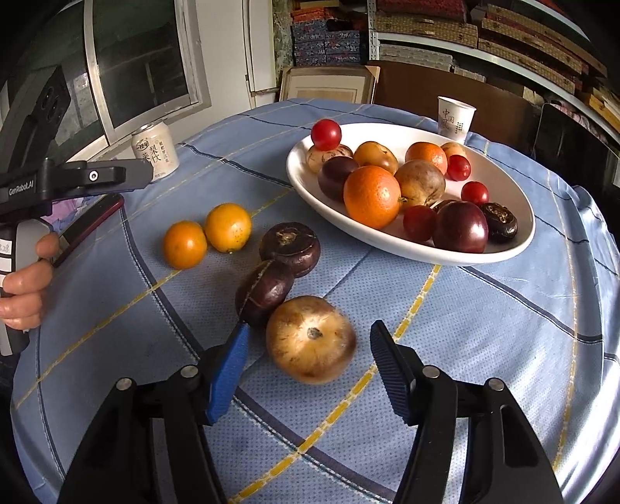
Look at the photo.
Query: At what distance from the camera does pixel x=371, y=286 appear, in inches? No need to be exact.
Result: 6 in.
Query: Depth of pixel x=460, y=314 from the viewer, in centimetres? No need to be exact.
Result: 13 cm.
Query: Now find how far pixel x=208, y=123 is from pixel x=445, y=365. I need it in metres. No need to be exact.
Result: 1.49 m.
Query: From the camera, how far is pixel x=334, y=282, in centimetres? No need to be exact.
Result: 16 cm.
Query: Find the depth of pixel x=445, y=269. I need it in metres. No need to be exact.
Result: 0.16 m.
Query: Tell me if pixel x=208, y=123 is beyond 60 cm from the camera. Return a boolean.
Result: True
